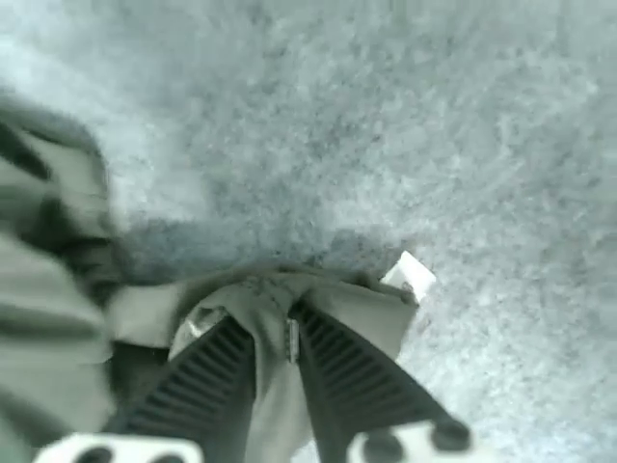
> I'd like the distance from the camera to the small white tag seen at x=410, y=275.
Estimated at 0.157 metres.
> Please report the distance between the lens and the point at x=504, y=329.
0.170 metres, roughly.
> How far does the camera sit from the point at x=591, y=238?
Roughly 0.154 metres from the viewpoint.
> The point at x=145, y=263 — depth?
I'd say 0.150 metres.
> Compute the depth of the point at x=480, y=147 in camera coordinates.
I'd say 0.138 metres.
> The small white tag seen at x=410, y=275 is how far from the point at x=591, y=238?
I'd say 0.065 metres.
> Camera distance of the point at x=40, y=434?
I'd say 0.127 metres.
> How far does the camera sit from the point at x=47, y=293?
That's 0.121 metres.
